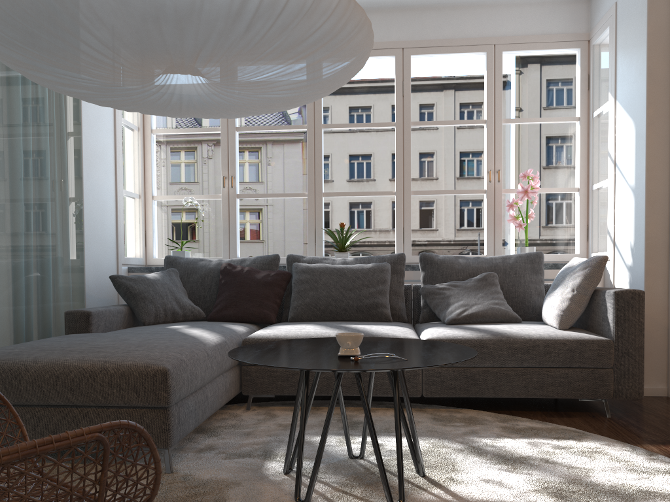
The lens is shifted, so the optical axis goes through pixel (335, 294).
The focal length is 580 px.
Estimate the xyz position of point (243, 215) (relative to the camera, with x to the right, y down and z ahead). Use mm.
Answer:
(-9816, -8454, 61781)

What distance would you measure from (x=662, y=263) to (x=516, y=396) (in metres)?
1.32

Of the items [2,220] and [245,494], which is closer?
[245,494]

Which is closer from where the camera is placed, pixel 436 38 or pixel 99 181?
pixel 99 181

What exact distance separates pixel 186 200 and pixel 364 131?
57068mm

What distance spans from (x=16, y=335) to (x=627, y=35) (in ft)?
13.2

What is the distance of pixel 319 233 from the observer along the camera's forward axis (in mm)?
4539

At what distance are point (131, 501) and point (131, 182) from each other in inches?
1461

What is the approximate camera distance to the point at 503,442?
2.47m

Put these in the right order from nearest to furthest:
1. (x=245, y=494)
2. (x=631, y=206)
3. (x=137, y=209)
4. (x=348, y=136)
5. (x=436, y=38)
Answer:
(x=245, y=494), (x=631, y=206), (x=436, y=38), (x=137, y=209), (x=348, y=136)

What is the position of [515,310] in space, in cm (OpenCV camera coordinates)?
(115, 10, 369)

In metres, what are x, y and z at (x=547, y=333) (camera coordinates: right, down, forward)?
(1.10, 0.20, 3.01)

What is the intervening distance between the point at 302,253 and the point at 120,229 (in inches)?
2224

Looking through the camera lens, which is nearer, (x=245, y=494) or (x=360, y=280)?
(x=245, y=494)

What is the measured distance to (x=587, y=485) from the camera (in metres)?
1.96

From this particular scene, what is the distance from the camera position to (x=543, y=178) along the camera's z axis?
51189mm

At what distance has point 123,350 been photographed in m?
2.33

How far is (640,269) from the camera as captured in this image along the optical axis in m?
3.48

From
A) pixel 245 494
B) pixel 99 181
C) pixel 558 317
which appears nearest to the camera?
pixel 245 494

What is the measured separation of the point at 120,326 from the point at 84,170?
110 cm

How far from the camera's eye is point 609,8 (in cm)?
395

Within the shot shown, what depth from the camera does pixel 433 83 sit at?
2224 inches

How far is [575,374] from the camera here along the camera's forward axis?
9.58ft
